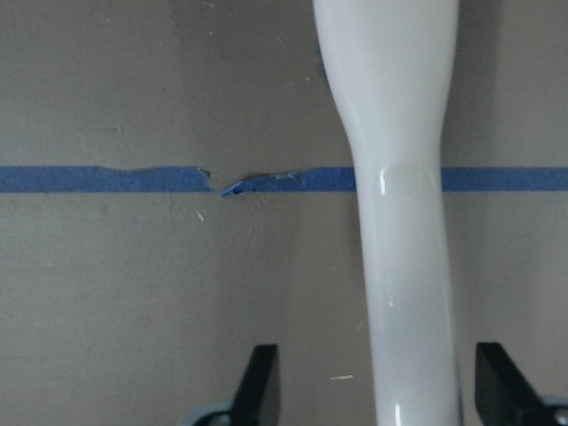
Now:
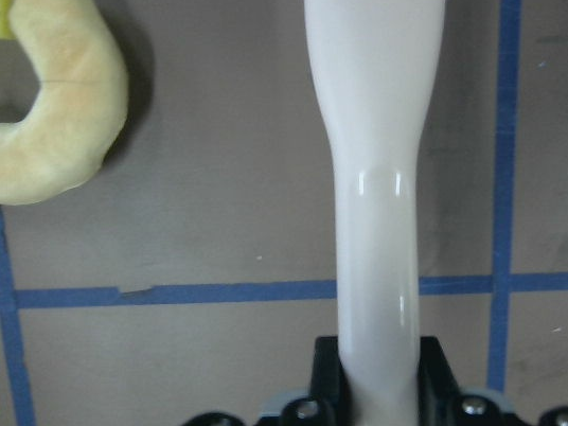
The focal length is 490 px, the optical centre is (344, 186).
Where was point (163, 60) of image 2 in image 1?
out of view
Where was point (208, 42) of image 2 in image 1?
out of view
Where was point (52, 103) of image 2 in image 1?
out of view
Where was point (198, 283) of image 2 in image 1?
out of view
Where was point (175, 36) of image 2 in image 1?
out of view
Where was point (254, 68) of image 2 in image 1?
out of view
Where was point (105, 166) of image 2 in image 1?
out of view
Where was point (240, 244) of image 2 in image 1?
out of view
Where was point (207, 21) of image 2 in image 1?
out of view
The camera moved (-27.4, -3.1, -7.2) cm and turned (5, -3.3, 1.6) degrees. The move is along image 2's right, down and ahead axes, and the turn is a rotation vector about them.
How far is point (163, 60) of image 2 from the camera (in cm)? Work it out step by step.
Same point in image 1: out of view, so can't triangulate
Depth ≈ 22.2 cm
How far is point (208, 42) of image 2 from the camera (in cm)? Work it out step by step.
Same point in image 1: out of view, so can't triangulate
Depth ≈ 22.1 cm
